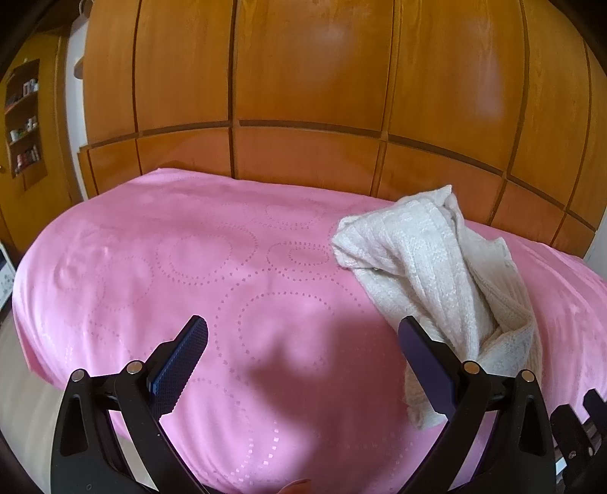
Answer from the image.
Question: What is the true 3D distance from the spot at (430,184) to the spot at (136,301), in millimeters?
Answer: About 703 millimeters.

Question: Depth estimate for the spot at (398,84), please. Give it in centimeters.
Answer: 40.2 centimeters, roughly.

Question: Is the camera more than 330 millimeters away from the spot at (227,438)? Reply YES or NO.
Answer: NO

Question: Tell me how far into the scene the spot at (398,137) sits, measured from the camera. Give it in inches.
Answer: Roughly 19.3 inches.

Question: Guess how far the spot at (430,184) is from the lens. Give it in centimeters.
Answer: Estimated at 54.4 centimeters.

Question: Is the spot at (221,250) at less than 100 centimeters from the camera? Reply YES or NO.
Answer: YES

